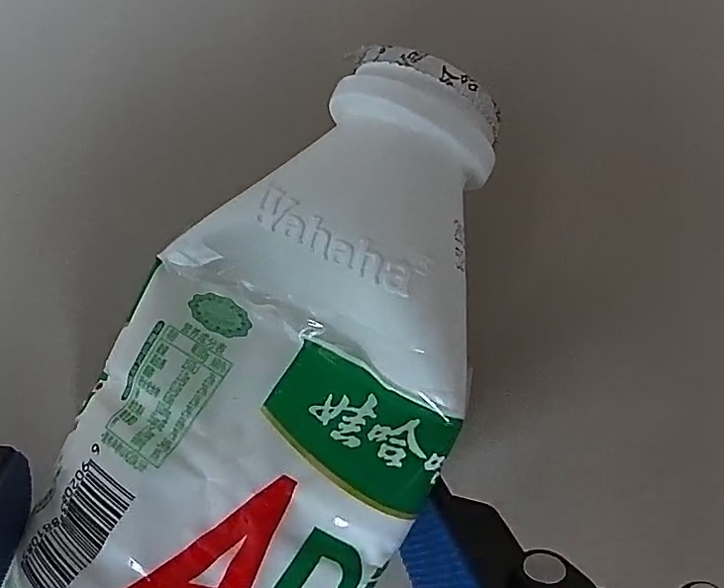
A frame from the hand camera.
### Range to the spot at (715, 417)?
It's 13.7 cm away.

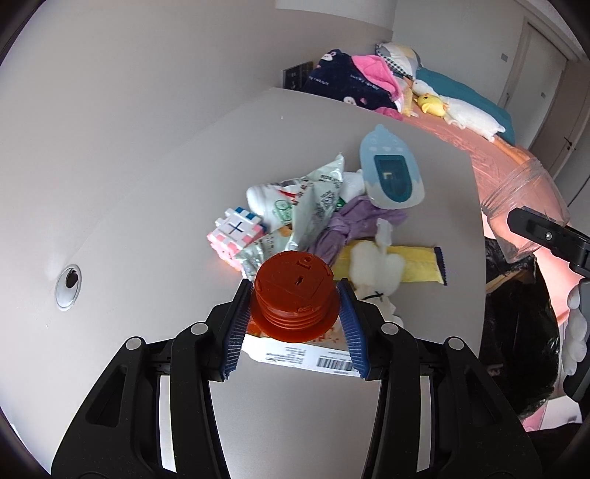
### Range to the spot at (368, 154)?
It's 23.8 cm away.

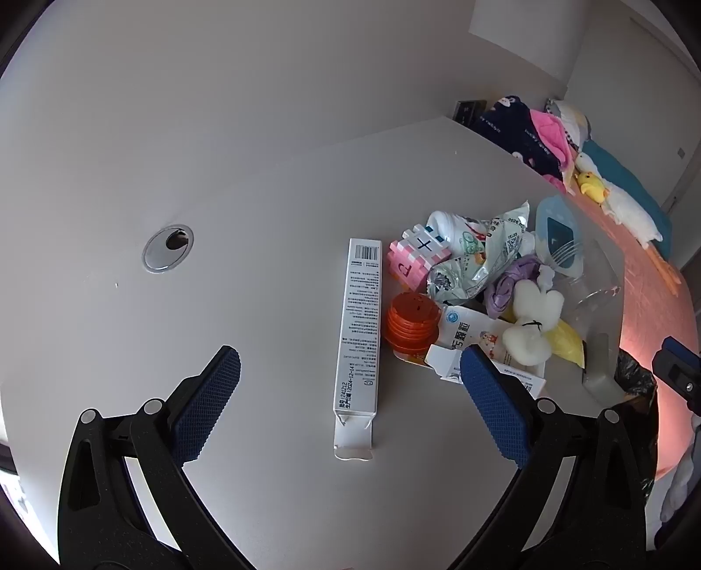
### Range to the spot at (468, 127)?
It's 59.1 cm away.

